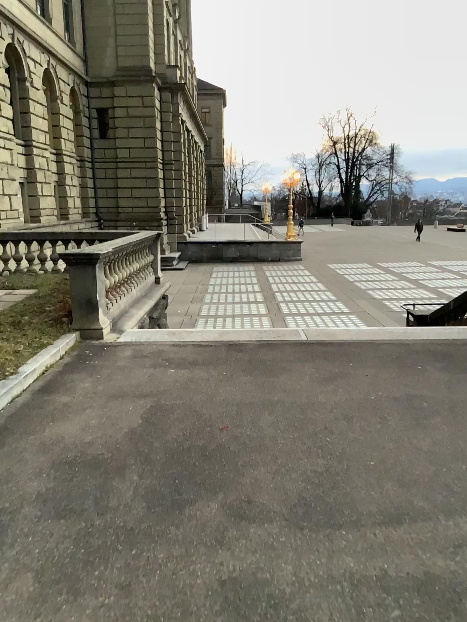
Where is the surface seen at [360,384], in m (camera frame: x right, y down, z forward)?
(1.15, 0.72, 4.66)

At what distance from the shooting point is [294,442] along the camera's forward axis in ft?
11.6

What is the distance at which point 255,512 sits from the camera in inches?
107

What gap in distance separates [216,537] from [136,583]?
1.52 feet

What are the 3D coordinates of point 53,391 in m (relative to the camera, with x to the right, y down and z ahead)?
(-1.54, 0.75, 4.43)

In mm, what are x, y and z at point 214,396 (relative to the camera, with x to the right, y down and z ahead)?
(-157, 781, 4383)

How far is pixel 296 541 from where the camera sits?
8.14 feet

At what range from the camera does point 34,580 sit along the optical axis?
2.20m

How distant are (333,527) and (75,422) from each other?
6.87 ft

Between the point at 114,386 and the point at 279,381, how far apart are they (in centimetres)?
149

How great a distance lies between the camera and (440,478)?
9.97ft

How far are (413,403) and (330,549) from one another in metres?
2.05

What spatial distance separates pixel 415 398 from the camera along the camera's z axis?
4.29 metres

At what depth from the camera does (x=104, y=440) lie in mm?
3559

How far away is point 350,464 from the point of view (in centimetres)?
322

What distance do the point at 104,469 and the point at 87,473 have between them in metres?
0.11

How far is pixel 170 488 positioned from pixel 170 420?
38.3 inches

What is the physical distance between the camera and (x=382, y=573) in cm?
227
